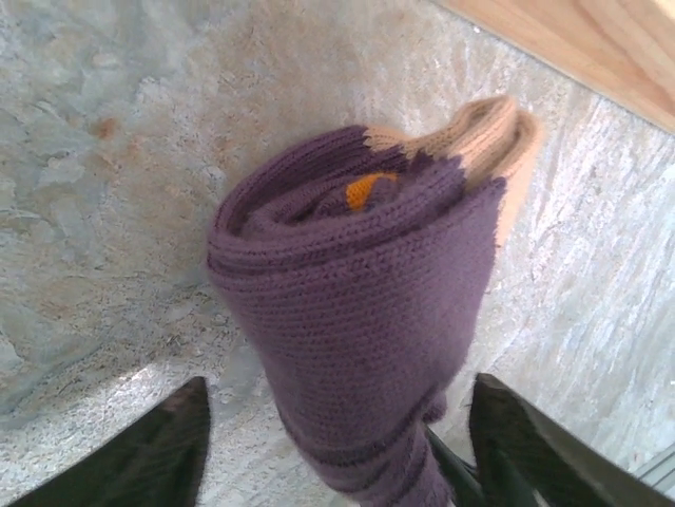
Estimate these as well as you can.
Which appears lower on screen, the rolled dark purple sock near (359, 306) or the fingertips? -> the fingertips
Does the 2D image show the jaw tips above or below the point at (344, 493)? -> above
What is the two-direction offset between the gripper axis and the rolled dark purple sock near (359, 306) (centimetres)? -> right: 0.3 centimetres and up: 3.1 centimetres
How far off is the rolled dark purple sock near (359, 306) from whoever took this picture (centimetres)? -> 7.3 centimetres
